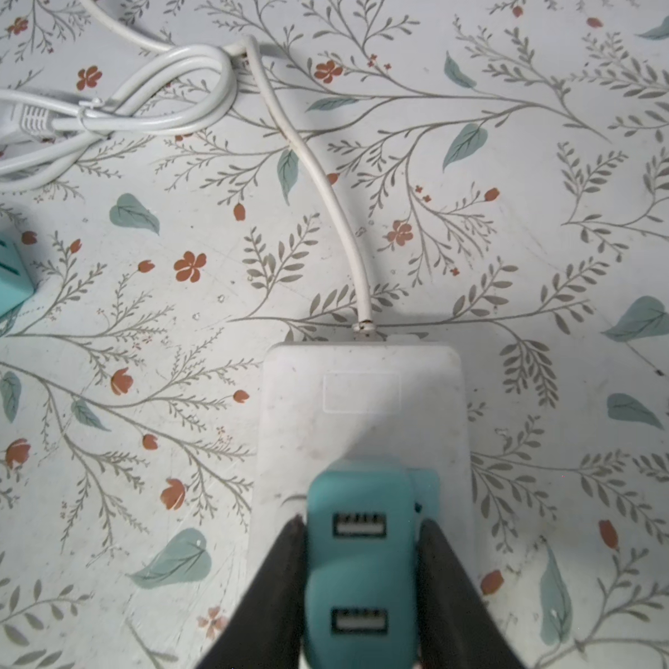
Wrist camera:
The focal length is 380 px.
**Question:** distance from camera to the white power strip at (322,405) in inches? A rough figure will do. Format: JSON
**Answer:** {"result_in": 5}

